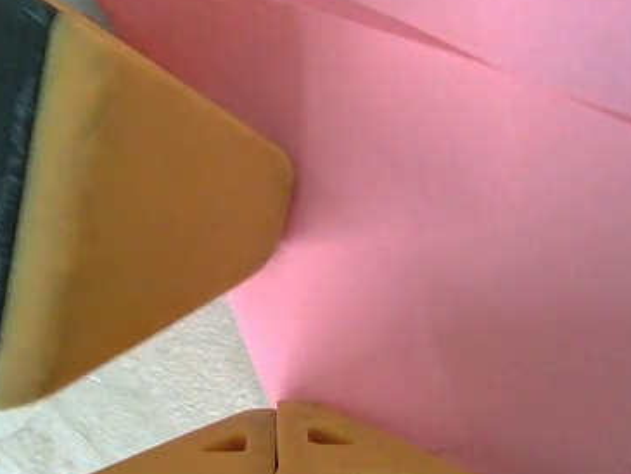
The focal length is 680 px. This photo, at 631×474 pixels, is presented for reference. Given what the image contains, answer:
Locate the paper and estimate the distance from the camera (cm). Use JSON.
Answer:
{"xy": [522, 177], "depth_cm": 7.0}

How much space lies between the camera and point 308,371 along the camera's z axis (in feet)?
0.314

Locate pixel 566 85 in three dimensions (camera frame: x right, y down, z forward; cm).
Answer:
(2.4, -1.4, 6.5)

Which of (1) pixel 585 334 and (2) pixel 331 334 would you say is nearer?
(1) pixel 585 334

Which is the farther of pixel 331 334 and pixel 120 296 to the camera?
pixel 331 334

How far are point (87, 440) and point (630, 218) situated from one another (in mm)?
117

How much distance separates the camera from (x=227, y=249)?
78 mm

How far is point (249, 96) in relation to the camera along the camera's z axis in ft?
0.292

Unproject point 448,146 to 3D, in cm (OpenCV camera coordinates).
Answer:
(1.4, -1.0, 7.4)

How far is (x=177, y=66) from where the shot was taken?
0.314ft

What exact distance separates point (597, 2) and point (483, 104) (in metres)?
0.014

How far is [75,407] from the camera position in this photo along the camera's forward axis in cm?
14.1

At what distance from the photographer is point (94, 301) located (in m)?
0.061

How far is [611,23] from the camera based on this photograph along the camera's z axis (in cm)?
6.1

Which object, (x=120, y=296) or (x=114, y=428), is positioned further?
(x=114, y=428)

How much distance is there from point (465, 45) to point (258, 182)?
0.028 metres

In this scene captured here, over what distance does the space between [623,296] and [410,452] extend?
2.9cm

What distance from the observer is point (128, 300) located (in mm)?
65
